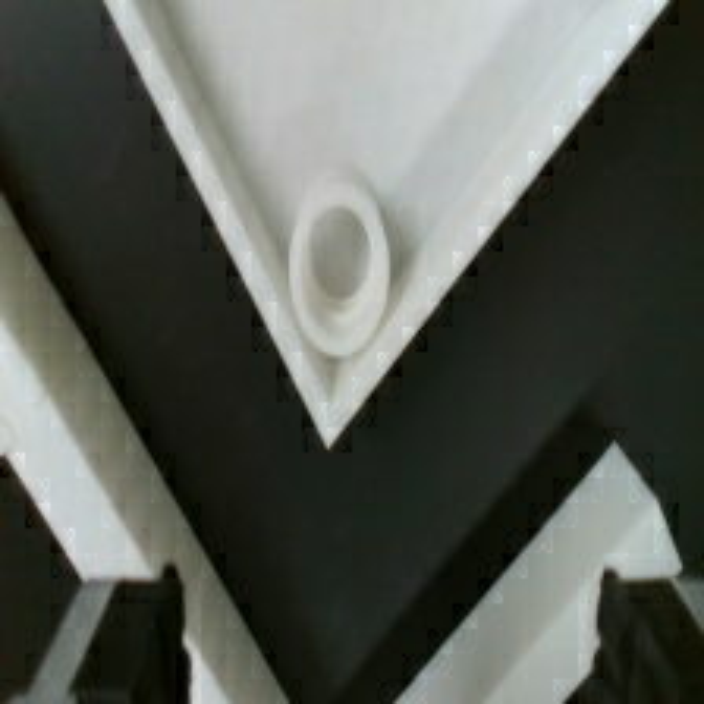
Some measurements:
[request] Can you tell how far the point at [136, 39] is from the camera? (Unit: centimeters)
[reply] 14.3 cm
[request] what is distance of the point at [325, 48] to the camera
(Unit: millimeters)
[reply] 170 mm
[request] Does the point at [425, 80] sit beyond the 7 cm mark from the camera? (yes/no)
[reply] yes
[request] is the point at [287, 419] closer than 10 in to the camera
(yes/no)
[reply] yes
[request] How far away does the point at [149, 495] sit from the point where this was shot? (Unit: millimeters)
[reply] 181 mm
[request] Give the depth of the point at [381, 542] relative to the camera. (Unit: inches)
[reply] 8.1 in
